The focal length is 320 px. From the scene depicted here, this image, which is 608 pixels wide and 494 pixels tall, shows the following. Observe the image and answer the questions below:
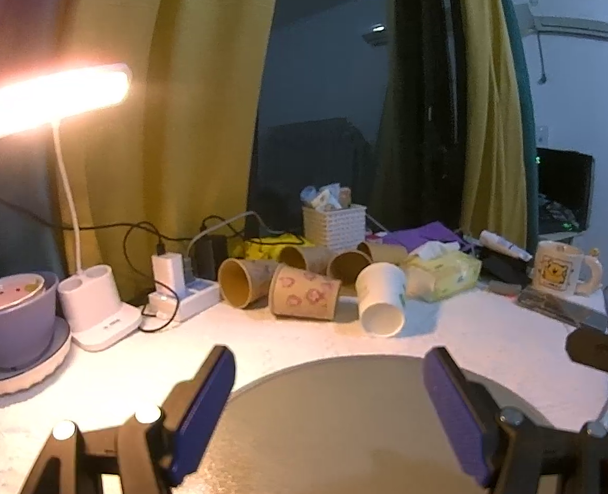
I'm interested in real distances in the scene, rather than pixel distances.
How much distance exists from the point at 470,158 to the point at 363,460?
3.722ft

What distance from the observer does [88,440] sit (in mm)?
62

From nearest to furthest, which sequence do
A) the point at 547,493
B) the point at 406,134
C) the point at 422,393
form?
the point at 547,493, the point at 422,393, the point at 406,134

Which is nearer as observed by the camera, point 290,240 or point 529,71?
point 290,240

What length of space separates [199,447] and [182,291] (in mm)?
394

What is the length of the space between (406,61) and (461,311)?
110.8 centimetres

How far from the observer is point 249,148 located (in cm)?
52.2

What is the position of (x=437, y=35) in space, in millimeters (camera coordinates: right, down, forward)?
(507, -864, 989)

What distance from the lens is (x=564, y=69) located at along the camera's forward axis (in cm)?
135.4

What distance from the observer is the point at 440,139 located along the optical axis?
42.90 inches

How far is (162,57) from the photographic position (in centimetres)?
38.5

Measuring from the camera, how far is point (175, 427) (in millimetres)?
69

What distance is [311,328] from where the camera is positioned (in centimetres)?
40.2

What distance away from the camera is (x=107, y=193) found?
388 millimetres

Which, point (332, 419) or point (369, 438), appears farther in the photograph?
point (332, 419)

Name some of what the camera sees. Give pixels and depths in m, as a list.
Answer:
- mat [330, 481]: 0.176 m

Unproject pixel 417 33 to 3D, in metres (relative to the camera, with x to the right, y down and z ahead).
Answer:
(0.444, -0.892, 1.038)

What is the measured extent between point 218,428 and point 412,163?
1190 millimetres
